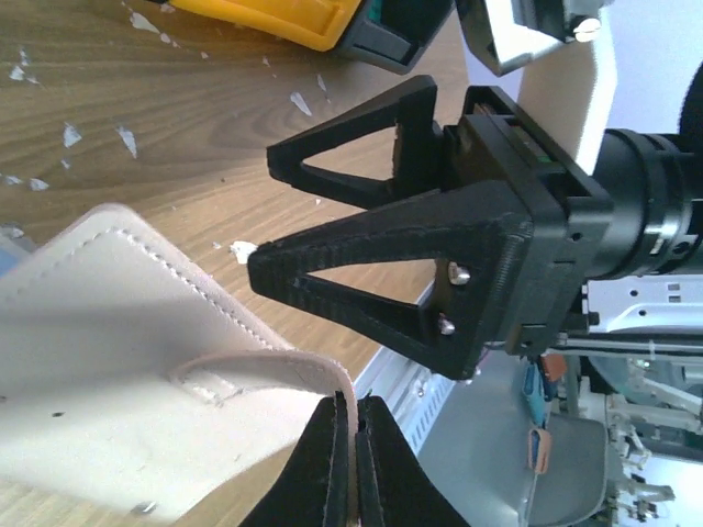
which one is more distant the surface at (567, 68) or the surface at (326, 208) the surface at (326, 208)
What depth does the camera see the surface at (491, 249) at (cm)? 11.3 cm
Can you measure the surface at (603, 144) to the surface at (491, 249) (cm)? 7.6 cm
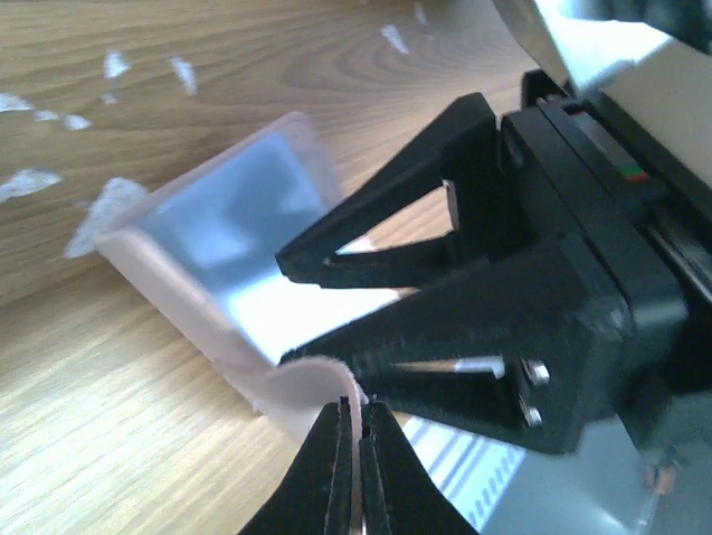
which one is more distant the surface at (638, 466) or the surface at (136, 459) the surface at (638, 466)
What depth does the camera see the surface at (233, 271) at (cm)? 16.9 cm
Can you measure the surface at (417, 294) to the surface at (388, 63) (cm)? 19.3 cm
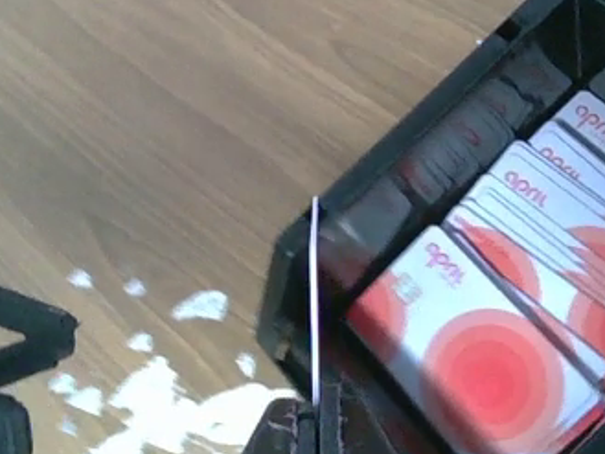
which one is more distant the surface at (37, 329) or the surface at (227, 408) the surface at (227, 408)
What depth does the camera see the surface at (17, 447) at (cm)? 17.9 cm
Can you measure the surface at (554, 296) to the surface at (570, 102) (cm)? 8.1 cm
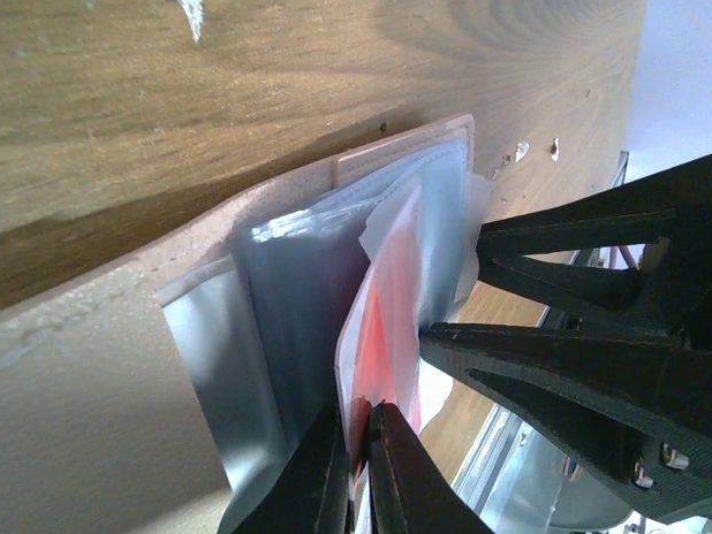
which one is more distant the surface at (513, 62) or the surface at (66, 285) the surface at (513, 62)
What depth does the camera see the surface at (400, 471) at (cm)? 6.4 cm
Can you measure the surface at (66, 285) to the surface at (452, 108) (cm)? 11.2 cm
